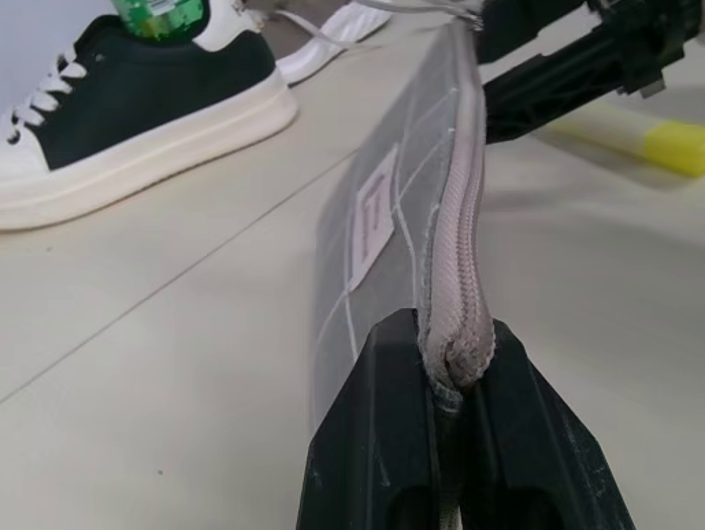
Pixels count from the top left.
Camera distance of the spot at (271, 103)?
about 42.1 centimetres
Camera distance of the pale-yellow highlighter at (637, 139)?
about 28.0 centimetres
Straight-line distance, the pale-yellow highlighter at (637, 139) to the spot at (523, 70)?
about 10.8 centimetres
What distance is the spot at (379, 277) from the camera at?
about 12.9 centimetres
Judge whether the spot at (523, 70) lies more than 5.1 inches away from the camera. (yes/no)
yes
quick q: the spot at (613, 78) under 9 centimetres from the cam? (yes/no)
no
